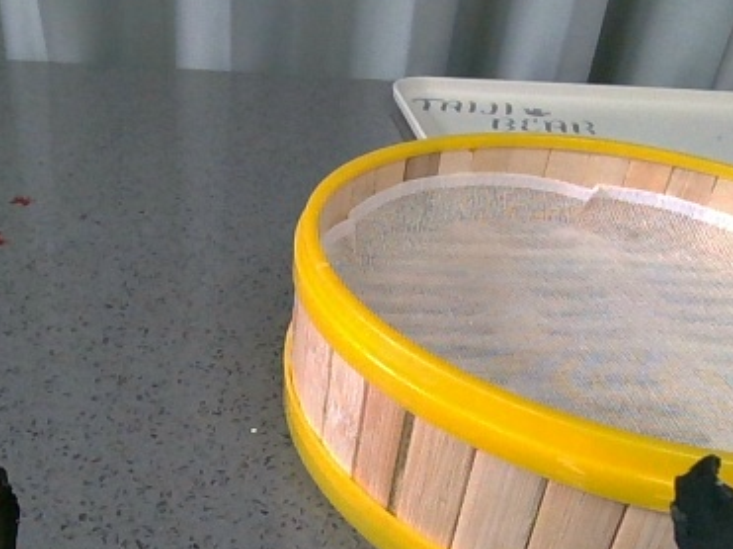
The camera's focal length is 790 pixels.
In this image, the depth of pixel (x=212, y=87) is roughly 641 millimetres.
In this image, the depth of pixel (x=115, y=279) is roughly 350 millimetres.
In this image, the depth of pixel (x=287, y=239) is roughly 404 millimetres.
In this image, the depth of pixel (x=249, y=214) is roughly 427 millimetres.
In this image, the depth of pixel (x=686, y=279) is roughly 348 millimetres.
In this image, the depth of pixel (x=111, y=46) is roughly 691 millimetres.
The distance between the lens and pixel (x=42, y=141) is 497 millimetres.
